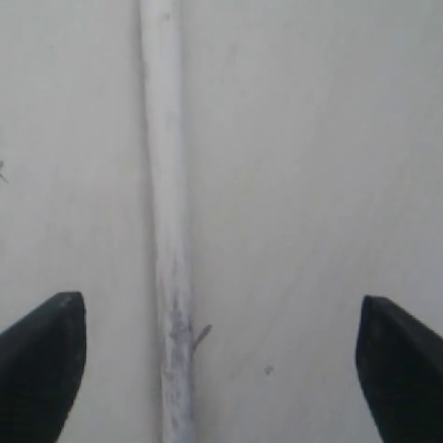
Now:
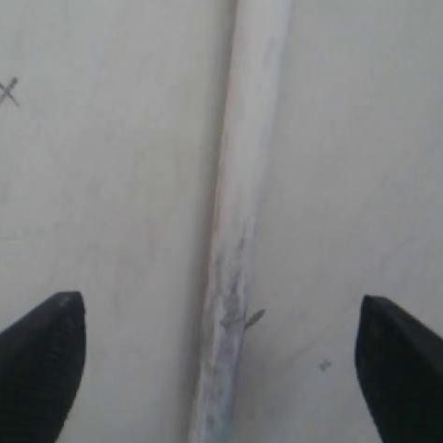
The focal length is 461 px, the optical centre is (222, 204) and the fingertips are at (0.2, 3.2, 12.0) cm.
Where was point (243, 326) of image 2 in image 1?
[192, 337]
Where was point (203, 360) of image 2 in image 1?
[162, 371]
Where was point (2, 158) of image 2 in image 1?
out of view
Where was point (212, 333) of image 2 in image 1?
[165, 345]
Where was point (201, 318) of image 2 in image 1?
[158, 334]
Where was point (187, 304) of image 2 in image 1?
[147, 325]
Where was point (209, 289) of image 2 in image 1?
[158, 308]
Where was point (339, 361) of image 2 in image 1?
[281, 366]
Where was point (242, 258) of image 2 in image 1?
[178, 279]
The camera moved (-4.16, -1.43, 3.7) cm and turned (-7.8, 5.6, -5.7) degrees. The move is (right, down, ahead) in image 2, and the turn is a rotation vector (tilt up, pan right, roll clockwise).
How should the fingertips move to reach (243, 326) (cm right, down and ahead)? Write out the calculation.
In image 1: (192, 337)
Lens distortion: small
Corrected for the turn = (192, 337) rotated by (7.8, -5.6, 5.7) degrees = (138, 267)
Disparity in x = 138 − 243 = -105 px
Pixels from centre = 138 − 222 = -84 px
Depth = (focal length × move right − pixels from centre × move ahead) ÷ disparity = (461 × (-4.16) − (-84) × 3.7) ÷ (-105) = (-1917.76 − (-310.8)) ÷ (-105) = -1606.96 ÷ (-105) = 15.3 cm
Right of the camera = (x − centre x) × depth ÷ focal length = (243 − 222) × 15.3 ÷ 461 = 0.7 cm
Down from the camera = (y − centre y) × depth ÷ focal length = (326 − 204) × 15.3 ÷ 461 = 4.0 cm
From the fingertips = (right, down, depth) − fingertips = (0.7, 4.0, 15.3) − (0.2, 3.2, 12.0) = (0.5, 0.8, 3.3) cm
Between the fingers? no
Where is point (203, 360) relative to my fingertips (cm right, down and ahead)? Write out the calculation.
In image 1: (162, 371)
Lens distortion: small
Corrected for the turn = (162, 371) rotated by (7.8, -5.6, 5.7) degrees = (106, 297)
Disparity in x = 106 − 203 = -97 px
Pixels from centre = 106 − 222 = -116 px
Depth = (focal length × move right − pixels from centre × move ahead) ÷ disparity = (461 × (-4.16) − (-116) × 3.7) ÷ (-97) = (-1917.76 − (-429.2)) ÷ (-97) = -1488.56 ÷ (-97) = 15.3 cm
Right of the camera = (x − centre x) × depth ÷ focal length = (203 − 222) × 15.3 ÷ 461 = -0.6 cm
Down from the camera = (y − centre y) × depth ÷ focal length = (360 − 204) × 15.3 ÷ 461 = 5.2 cm
From the fingertips = (right, down, depth) − fingertips = (-0.6, 5.2, 15.3) − (0.2, 3.2, 12.0) = (-0.8, 2.0, 3.3) cm
Between the fingers? no
